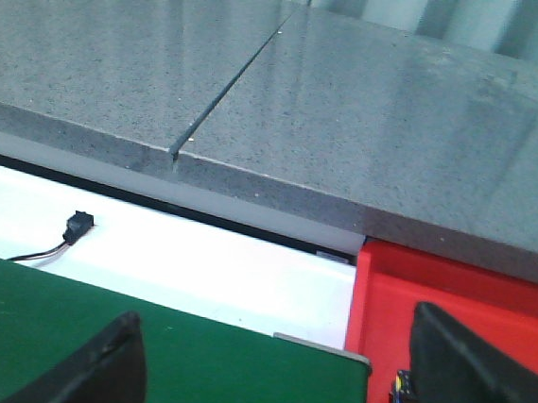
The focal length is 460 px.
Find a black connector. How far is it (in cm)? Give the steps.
Position in the image: (79, 224)
Opposite edges: (64, 238), (88, 214)
Size in pixels = √((88 − 64)² + (238 − 214)²) = 34 px
Actual size ≈ 3.7 cm
Depth = focal length × actual size ÷ size in pixels = 460 × 3.7 ÷ 34 = 50.1 cm
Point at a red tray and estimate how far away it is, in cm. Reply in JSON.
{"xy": [529, 320], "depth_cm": 51.1}
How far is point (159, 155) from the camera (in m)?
0.491
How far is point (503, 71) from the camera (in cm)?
89.5
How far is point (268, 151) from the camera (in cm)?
51.6
